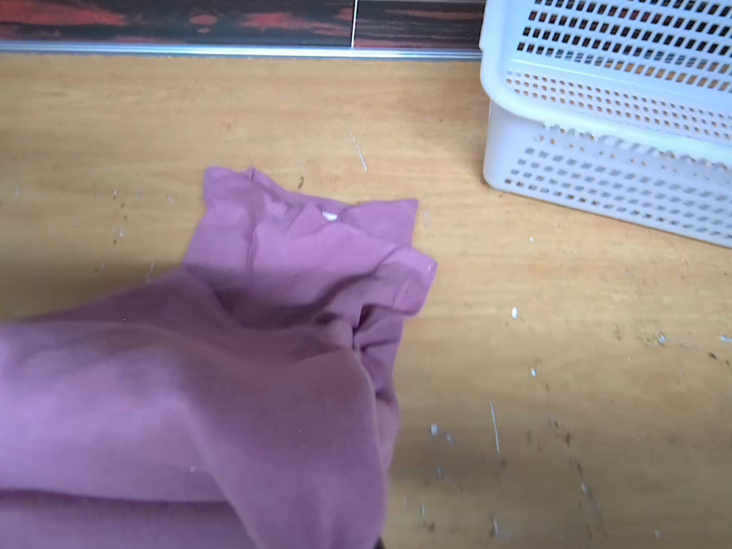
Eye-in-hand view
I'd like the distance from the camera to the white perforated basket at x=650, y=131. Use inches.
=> About 11.0 inches
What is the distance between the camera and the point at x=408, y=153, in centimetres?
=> About 40.0 centimetres
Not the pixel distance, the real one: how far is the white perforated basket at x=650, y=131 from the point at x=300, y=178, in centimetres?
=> About 25.6 centimetres
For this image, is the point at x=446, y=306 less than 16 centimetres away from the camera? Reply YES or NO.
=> NO
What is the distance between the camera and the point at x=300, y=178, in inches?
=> About 14.4 inches
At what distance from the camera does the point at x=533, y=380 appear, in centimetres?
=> About 29.6 centimetres
